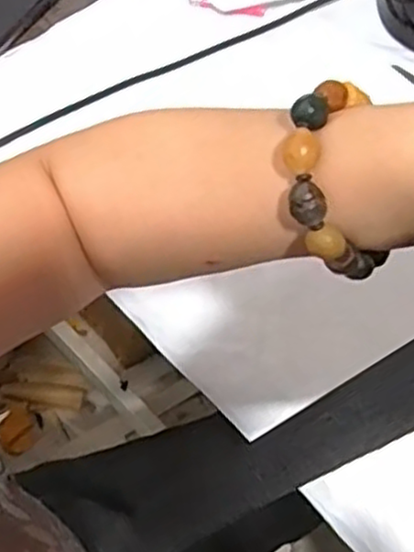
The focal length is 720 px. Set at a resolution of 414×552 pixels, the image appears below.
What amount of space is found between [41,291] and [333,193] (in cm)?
13.6

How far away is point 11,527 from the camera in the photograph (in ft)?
0.985

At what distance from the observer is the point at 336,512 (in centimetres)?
51.0

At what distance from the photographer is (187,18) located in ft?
2.289

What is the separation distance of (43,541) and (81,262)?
0.400ft

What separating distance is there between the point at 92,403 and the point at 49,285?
952 mm

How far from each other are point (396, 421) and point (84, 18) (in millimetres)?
583

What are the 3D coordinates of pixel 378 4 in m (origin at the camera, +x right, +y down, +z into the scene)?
(0.168, -0.268, 0.718)

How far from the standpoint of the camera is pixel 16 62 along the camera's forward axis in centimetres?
65.7

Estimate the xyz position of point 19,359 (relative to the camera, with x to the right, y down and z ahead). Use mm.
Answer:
(-329, 147, 1253)

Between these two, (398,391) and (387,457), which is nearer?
(398,391)

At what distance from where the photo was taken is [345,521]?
1.670ft

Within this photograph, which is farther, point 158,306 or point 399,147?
point 158,306

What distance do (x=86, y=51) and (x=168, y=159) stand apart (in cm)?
42.9

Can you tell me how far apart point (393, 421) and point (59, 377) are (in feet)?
3.548

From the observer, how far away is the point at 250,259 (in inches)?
12.06

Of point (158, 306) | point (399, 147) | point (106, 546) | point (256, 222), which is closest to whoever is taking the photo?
point (399, 147)

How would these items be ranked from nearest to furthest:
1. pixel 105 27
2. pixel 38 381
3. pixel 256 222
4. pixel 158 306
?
pixel 256 222
pixel 158 306
pixel 105 27
pixel 38 381

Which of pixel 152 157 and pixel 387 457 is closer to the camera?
pixel 152 157

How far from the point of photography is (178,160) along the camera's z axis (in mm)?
301

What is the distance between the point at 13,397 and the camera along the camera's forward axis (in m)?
1.207

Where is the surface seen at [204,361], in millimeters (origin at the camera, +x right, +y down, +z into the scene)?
(-2, 63, 541)

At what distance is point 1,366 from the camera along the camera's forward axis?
125.0 centimetres
